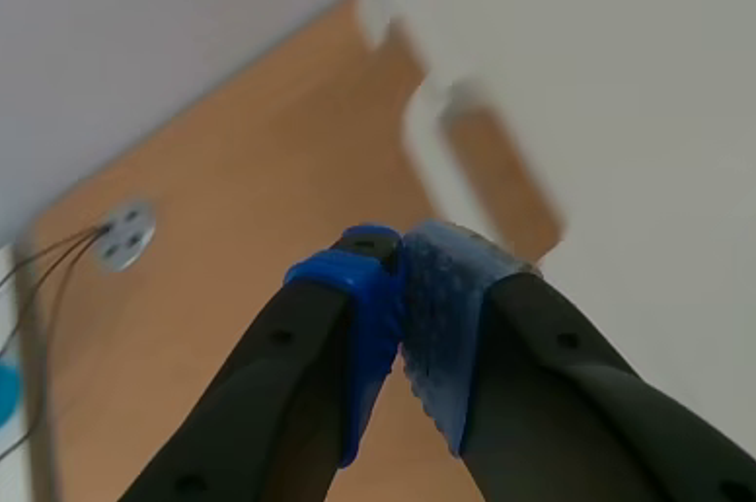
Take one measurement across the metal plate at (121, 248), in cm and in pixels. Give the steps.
True span ≈ 7.5 cm
Opposite edges: (109, 269), (143, 201)
Span in pixels = √((143 - 109)² + (269 - 201)²) = 76 px
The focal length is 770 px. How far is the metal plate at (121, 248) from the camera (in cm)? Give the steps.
Depth = focal length × true span / span in pixels = 770 × 7.5 / 76 = 76.0 cm
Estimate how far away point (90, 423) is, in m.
0.688
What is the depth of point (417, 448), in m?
0.538
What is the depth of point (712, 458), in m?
0.070
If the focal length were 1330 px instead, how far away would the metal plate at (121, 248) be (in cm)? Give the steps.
Depth = focal length × true span / span in pixels = 1330 × 7.5 / 76 = 131.2 cm
